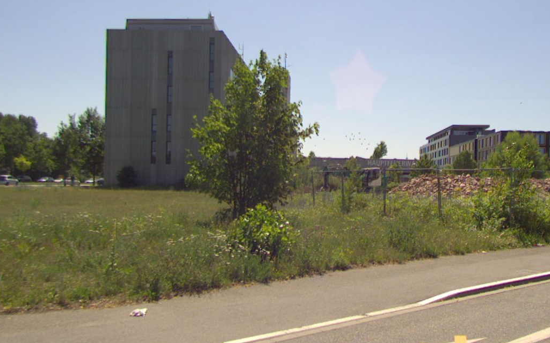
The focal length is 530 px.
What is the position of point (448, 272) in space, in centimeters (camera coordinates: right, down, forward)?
(295, 166, 883)

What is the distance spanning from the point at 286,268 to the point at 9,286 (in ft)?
12.8

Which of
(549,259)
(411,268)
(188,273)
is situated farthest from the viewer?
(549,259)

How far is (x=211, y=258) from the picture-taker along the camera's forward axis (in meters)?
8.23

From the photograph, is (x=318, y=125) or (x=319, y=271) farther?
(x=318, y=125)

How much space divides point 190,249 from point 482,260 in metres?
5.65

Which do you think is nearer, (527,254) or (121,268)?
(121,268)

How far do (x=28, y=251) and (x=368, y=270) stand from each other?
5895 millimetres

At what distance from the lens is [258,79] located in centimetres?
1636

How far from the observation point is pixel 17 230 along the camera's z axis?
10709 mm

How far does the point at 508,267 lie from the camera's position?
30.8 ft

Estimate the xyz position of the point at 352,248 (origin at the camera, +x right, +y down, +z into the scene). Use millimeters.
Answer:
(1460, 1396, 9859)

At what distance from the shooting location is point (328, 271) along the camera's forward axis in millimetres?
8819

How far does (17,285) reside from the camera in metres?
6.64

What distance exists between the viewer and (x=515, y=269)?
364 inches

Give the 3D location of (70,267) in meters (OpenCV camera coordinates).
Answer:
(-3.08, 1.40, 8.29)

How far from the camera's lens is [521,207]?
45.9ft

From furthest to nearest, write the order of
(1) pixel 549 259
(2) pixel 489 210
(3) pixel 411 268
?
(2) pixel 489 210 > (1) pixel 549 259 > (3) pixel 411 268

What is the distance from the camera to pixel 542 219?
1483cm

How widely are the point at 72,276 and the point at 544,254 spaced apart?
31.1 ft

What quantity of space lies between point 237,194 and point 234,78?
353 cm

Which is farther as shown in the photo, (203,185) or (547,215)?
(203,185)

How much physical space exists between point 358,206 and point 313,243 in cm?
1358
